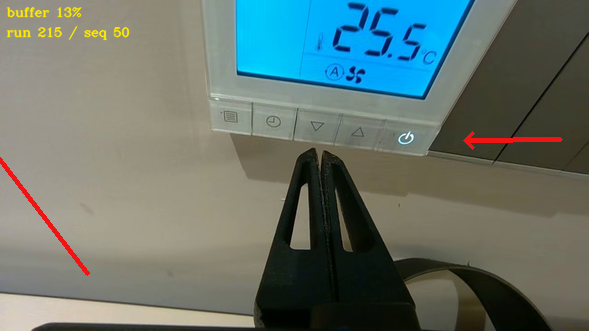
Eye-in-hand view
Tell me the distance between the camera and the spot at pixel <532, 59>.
around 9.4 centimetres
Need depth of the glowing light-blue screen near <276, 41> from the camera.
around 9.0 centimetres
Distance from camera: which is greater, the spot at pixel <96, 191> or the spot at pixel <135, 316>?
the spot at pixel <135, 316>
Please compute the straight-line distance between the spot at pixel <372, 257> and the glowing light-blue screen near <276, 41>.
around 6.8 centimetres
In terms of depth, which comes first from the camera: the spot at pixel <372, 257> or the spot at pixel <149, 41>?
the spot at pixel <372, 257>
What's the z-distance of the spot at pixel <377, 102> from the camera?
around 10.3 centimetres
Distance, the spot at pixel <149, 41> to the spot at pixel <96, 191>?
around 10.8 centimetres
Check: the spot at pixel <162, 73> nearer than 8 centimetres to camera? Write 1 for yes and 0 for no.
0
